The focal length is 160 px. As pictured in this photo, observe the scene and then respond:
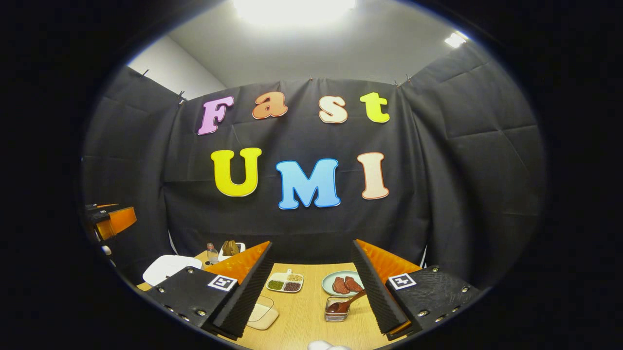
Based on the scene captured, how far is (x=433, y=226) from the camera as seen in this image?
0.69 metres

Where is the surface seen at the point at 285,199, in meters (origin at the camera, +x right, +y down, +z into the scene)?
(-0.149, 0.127, 0.840)

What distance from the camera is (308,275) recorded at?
2.024 ft

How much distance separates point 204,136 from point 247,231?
0.76 m

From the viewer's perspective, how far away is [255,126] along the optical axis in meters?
0.85

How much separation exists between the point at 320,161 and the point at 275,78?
1880 millimetres

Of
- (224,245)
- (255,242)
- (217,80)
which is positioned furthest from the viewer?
(217,80)

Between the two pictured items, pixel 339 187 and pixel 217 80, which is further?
pixel 217 80

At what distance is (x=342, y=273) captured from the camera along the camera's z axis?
59.3 cm

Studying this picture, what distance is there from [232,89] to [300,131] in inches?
26.74

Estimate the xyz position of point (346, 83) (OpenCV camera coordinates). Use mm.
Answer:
(242, -766, 906)

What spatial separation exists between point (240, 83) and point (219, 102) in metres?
1.56

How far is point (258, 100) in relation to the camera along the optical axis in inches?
33.96

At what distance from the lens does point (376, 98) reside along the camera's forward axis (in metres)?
0.90

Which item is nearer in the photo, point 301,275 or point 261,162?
point 301,275

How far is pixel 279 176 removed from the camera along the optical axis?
2.789 feet

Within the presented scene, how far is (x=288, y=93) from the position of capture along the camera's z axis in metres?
0.87

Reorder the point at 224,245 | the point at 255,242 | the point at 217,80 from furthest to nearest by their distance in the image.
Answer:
the point at 217,80
the point at 255,242
the point at 224,245

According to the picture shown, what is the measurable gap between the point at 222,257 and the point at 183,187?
628 mm

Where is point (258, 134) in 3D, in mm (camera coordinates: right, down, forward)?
(-320, -292, 851)

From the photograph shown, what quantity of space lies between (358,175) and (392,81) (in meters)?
1.17

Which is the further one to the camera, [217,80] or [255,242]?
[217,80]

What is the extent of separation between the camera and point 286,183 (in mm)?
844
